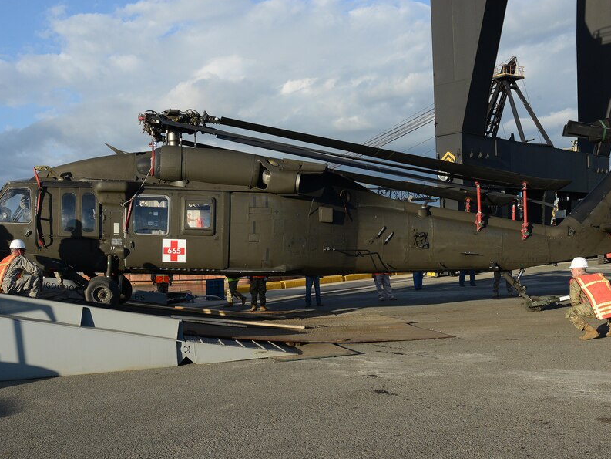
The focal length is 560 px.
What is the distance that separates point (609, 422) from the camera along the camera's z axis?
462cm

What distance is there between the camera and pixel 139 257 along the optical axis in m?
10.1

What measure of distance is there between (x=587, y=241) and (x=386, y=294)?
5.17 meters

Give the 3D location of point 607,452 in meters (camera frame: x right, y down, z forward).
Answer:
(2.10, 1.55, 3.98)

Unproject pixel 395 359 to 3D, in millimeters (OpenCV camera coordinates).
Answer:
(1139, 1639, 7183)

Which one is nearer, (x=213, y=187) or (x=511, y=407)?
(x=511, y=407)

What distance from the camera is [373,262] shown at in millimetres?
10847

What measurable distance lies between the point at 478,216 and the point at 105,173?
7094mm

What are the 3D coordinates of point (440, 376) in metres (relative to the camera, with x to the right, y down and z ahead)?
(1.48, 1.61, 6.23)

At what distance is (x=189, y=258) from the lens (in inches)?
397

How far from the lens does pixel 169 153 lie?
390 inches

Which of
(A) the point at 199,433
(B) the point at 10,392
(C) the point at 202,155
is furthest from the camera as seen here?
(C) the point at 202,155

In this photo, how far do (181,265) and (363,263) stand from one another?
3.40m

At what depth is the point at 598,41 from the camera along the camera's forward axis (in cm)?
3028

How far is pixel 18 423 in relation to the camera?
15.5ft

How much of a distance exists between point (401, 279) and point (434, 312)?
12.6 meters

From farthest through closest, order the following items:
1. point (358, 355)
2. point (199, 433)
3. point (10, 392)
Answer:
point (358, 355) > point (10, 392) > point (199, 433)

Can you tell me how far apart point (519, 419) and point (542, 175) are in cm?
2410

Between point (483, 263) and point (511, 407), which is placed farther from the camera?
point (483, 263)

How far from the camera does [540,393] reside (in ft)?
17.9

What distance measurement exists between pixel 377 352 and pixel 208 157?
15.1ft

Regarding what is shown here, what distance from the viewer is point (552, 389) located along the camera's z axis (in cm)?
559
